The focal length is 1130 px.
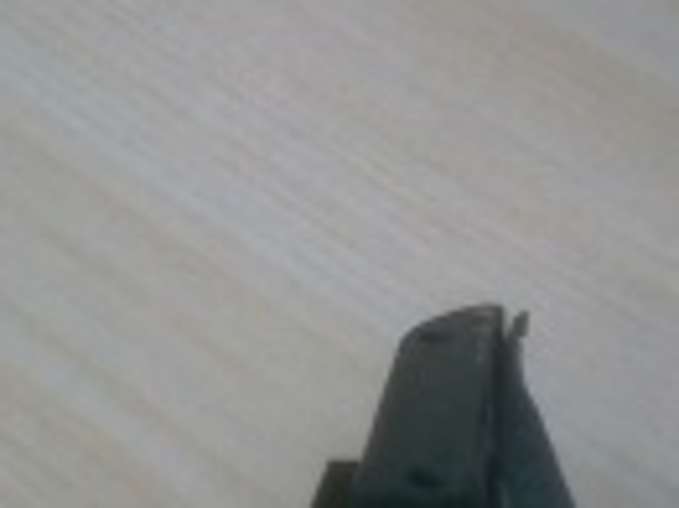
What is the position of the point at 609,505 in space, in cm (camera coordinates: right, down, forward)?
(3.4, 3.2, 13.9)

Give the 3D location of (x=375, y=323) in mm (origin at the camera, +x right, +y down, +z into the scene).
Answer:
(6, 10, 156)

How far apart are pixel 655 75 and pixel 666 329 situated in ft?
0.122

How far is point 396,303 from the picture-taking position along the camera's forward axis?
15.6 centimetres

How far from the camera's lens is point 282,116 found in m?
0.170

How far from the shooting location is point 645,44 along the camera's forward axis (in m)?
0.158

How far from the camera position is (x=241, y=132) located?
0.171 metres

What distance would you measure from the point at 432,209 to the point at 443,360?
0.225 ft

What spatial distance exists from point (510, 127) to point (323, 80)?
0.096 feet

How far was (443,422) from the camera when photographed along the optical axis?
0.272 ft

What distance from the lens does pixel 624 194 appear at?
152 mm

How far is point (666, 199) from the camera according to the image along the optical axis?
0.493 ft

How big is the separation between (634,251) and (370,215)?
38 millimetres

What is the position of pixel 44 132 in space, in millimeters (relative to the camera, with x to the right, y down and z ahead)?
(-43, -18, 180)

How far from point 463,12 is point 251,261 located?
48 mm

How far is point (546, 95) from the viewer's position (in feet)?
0.525

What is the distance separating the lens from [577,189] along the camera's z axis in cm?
15.4
